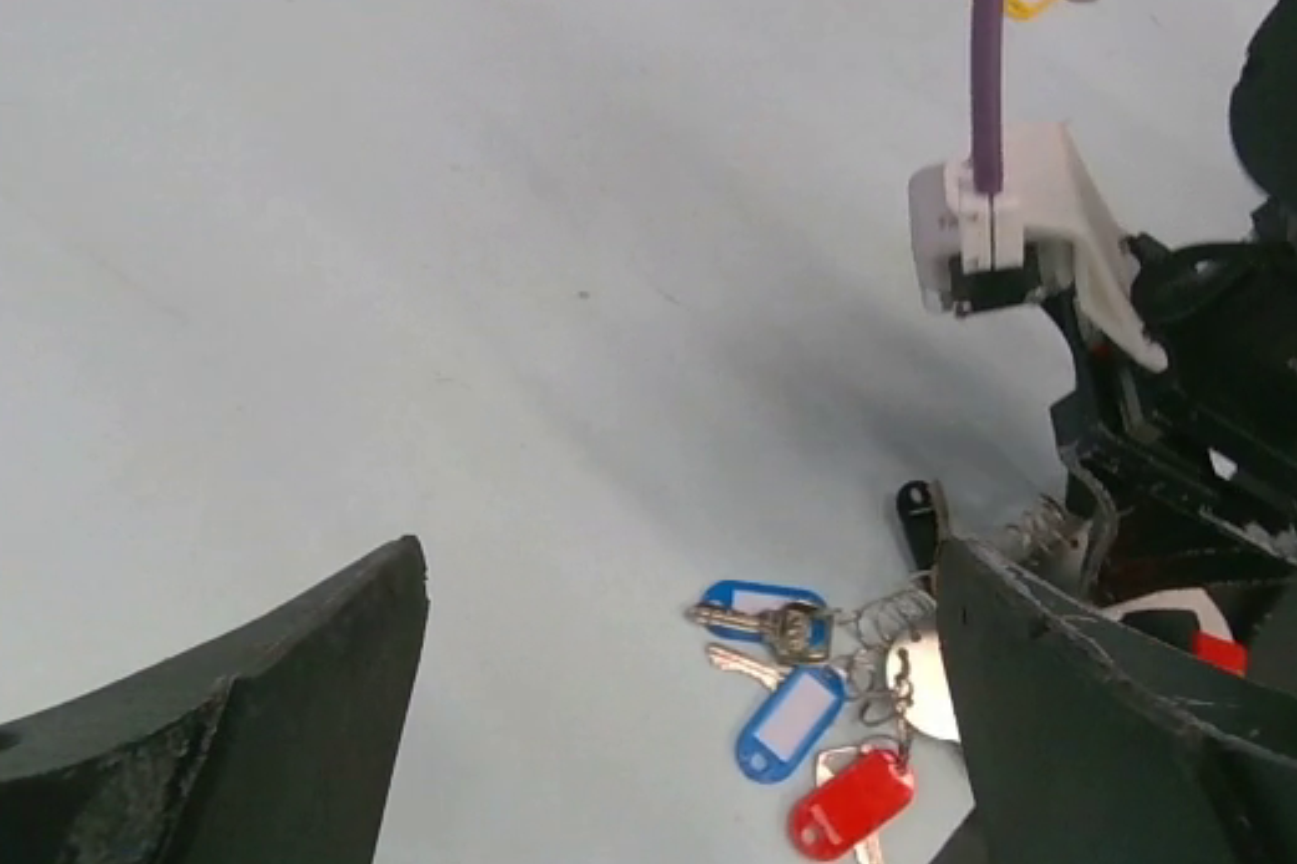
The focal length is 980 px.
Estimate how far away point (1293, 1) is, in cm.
19.4
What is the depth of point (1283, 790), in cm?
6.3
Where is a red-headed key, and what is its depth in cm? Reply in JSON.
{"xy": [870, 790], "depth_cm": 33.1}
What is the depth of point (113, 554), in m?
0.337
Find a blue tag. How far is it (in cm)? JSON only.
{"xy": [797, 713], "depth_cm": 34.4}
